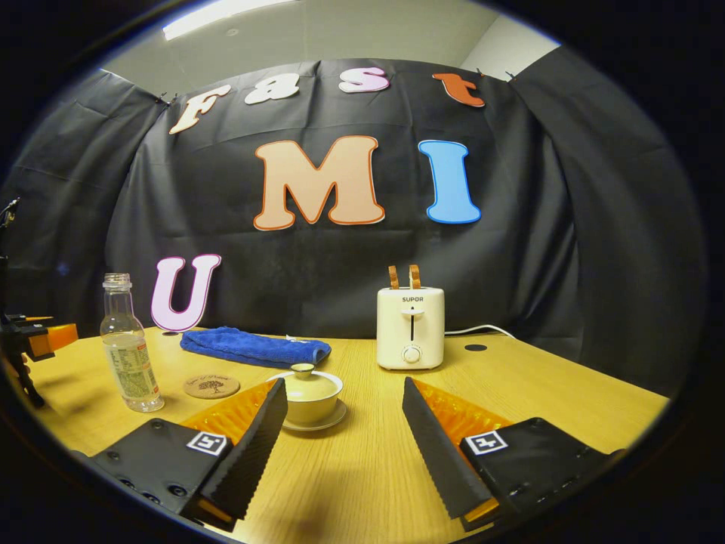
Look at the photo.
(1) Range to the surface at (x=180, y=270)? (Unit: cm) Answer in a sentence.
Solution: As far as I can tell, the surface at (x=180, y=270) is 73 cm from the camera.
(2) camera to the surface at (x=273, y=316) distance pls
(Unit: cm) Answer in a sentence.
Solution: The camera is separated from the surface at (x=273, y=316) by 74 cm.
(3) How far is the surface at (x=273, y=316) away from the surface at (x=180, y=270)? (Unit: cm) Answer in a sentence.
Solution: The straight-line distance between the surface at (x=273, y=316) and the surface at (x=180, y=270) is 43 cm.
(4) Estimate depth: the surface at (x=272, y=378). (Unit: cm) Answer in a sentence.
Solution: From the viewpoint of this photo, the surface at (x=272, y=378) is 36 cm away.
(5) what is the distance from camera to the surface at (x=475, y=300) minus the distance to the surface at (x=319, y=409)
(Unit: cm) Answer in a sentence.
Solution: Along the viewing axis, the surface at (x=475, y=300) lies beyond the surface at (x=319, y=409) by 47 cm.
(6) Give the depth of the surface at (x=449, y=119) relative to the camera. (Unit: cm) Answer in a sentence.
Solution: The range from the camera to the surface at (x=449, y=119) is 71 cm.
